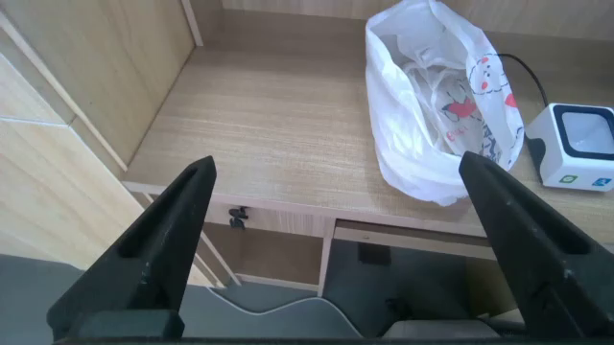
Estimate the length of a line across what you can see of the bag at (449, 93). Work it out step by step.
Actual size ≈ 19.2 cm
Opposite edges: (370, 121), (504, 75)
Size in the image = √((504 - 370)² + (121 - 75)²) = 142 px
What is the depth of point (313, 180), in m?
0.45
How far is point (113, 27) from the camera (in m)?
0.40
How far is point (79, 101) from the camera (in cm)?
36.0
